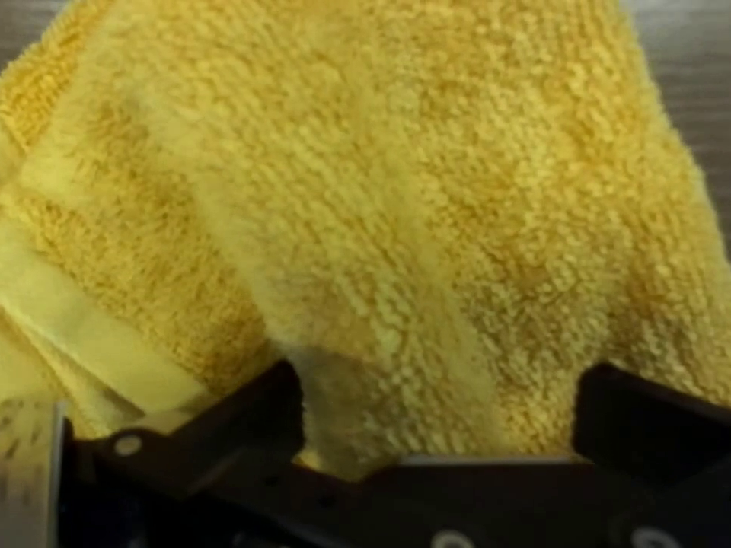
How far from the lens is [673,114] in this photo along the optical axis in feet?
0.470

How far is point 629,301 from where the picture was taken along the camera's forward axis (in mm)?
128

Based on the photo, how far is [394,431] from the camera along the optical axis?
12.3 cm

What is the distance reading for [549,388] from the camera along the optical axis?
132mm

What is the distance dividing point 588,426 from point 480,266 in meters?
0.045

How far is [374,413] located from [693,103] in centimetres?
10.9

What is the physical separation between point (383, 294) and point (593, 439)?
2.36 inches

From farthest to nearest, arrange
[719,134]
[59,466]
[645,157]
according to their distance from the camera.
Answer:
[719,134] → [645,157] → [59,466]

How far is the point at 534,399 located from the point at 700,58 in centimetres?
9.2

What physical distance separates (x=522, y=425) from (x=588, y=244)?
0.044 m

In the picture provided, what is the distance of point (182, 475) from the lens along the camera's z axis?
88 millimetres

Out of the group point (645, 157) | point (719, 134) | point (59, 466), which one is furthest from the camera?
point (719, 134)

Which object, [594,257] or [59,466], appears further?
[594,257]

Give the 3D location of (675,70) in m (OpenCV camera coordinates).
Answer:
(0.076, -0.050, 0.143)

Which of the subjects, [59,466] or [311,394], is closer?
[59,466]

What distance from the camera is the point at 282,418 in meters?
0.121

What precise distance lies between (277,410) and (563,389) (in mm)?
66

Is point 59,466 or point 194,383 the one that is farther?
point 194,383

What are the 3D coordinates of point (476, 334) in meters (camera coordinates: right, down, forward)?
(0.025, 0.014, 0.128)

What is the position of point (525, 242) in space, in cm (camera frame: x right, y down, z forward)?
(3.5, -0.7, 12.5)

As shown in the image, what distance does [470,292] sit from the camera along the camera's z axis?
127 millimetres

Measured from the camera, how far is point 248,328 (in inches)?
5.00

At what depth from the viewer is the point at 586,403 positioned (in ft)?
0.428
